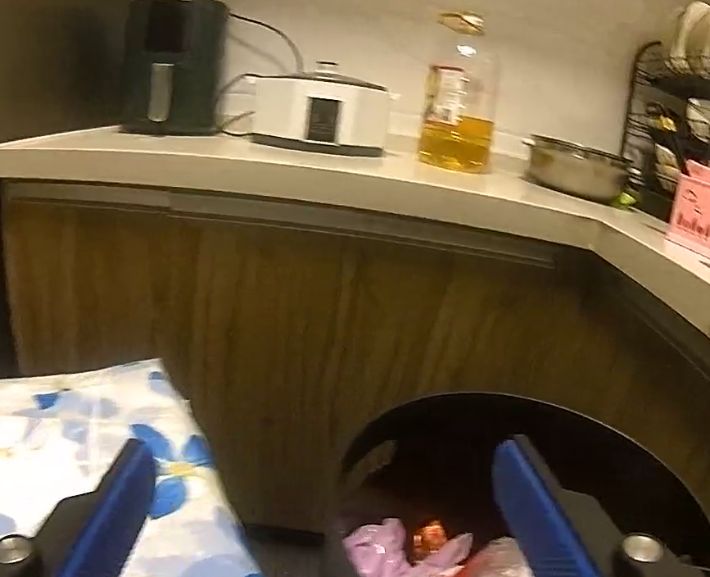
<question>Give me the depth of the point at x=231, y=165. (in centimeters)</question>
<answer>67.4 centimeters.</answer>
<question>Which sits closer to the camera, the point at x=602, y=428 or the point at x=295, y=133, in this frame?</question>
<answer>The point at x=602, y=428.</answer>
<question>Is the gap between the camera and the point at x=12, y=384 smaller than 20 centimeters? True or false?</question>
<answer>False.</answer>
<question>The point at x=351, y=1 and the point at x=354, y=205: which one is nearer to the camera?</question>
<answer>The point at x=354, y=205.</answer>
